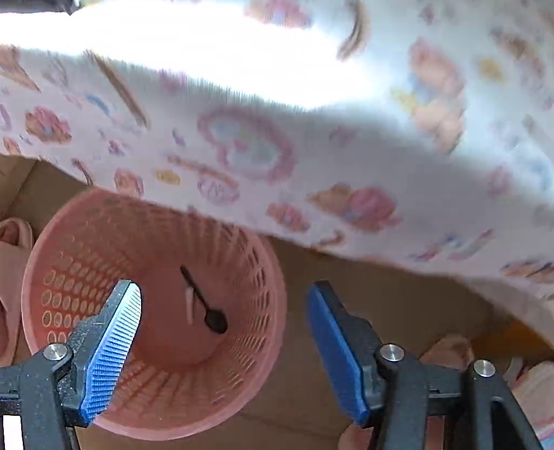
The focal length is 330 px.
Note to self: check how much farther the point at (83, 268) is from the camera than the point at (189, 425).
10.0 centimeters
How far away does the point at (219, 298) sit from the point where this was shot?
46.9 centimeters
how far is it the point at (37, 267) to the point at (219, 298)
26.6 centimeters
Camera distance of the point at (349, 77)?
9.2 centimeters
